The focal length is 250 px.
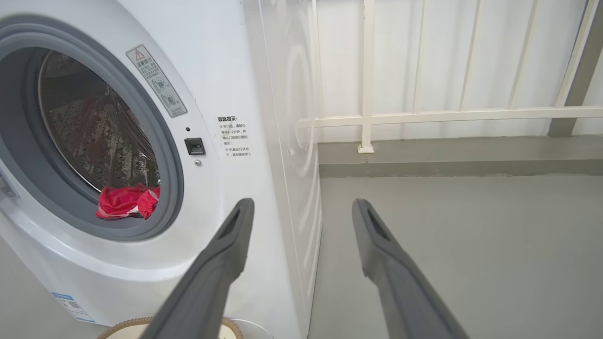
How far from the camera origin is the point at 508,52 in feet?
3.523

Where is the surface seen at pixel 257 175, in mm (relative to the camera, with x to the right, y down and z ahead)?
(-54, 7, 296)

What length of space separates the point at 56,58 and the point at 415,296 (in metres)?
0.614

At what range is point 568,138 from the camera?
1.178 m

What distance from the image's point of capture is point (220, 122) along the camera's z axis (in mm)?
272

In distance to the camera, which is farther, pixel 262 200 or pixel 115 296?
pixel 115 296

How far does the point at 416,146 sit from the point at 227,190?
3.852ft

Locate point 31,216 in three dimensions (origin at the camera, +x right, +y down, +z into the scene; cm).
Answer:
(-51.7, 8.9, 43.4)

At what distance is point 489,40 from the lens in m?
1.070

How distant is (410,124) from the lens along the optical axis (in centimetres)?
132.6

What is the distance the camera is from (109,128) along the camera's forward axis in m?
0.679

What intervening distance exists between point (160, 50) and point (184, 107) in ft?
0.204

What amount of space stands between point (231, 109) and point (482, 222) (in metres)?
0.921

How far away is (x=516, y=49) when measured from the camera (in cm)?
106.3

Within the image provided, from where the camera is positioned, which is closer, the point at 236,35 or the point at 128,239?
the point at 236,35

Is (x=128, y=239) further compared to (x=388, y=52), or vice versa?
(x=388, y=52)

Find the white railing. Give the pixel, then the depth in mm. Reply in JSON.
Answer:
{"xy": [365, 59], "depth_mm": 1116}

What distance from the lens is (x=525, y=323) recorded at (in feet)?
1.686
